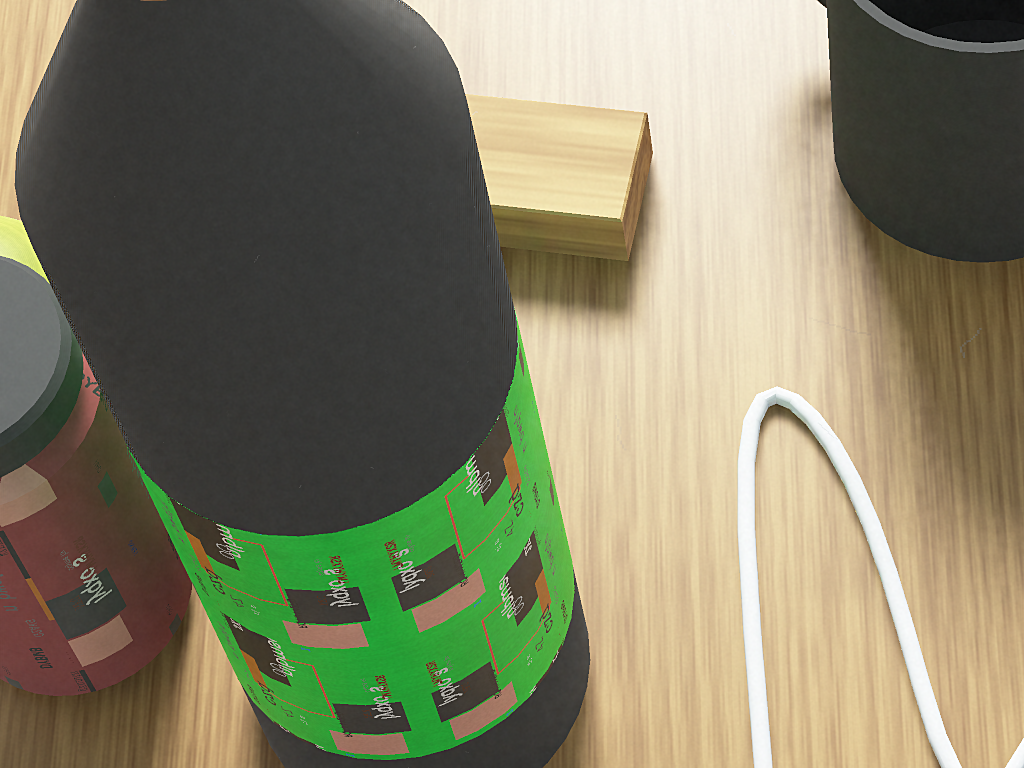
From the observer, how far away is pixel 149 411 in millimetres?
569

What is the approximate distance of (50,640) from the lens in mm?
727

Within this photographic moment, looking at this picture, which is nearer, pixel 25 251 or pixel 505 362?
pixel 505 362

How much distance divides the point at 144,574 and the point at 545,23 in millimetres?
222

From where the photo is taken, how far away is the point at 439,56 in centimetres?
55.3

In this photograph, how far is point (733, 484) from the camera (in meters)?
0.769

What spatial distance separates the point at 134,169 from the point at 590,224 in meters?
0.292

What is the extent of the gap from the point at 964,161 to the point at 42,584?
259 millimetres

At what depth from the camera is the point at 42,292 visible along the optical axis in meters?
0.674

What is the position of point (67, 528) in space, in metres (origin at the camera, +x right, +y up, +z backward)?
(-0.105, -0.034, -0.690)

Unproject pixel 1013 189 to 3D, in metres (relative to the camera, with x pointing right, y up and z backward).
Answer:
(0.132, 0.051, -0.765)

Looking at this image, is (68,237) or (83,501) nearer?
(68,237)

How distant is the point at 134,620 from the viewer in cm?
73.8

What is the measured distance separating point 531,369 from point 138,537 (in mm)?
130

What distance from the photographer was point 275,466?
574 mm

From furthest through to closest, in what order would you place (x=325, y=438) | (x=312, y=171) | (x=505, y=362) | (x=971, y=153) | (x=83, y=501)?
(x=971, y=153) > (x=83, y=501) > (x=505, y=362) > (x=325, y=438) > (x=312, y=171)

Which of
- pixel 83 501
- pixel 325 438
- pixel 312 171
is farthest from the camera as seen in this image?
pixel 83 501

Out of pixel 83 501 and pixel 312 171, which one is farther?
pixel 83 501

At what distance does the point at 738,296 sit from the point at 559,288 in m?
0.050

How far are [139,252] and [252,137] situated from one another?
0.032 meters

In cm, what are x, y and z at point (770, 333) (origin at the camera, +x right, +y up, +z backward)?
(7.0, 1.4, -79.1)

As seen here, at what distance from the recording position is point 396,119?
0.532 m

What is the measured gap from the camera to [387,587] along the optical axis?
2.043 ft
